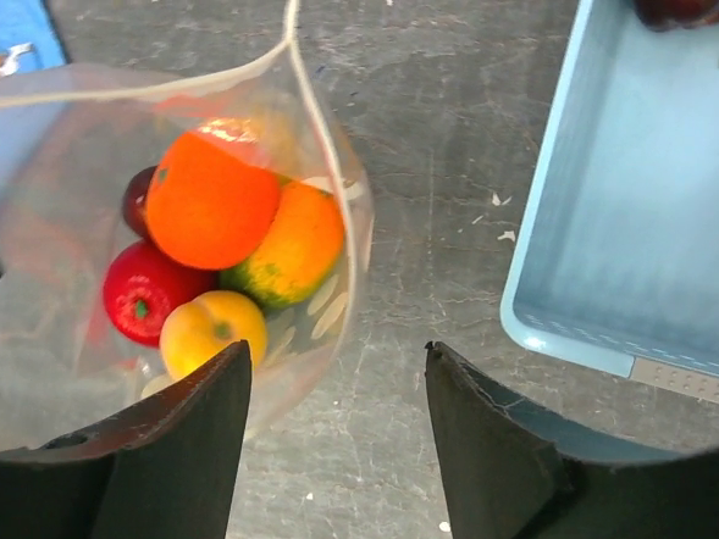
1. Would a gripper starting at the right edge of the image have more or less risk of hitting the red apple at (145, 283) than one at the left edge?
less
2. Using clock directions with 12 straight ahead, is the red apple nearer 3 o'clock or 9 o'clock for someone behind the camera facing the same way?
9 o'clock
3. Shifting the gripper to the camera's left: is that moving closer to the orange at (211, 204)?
yes
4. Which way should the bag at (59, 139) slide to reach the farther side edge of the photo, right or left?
right
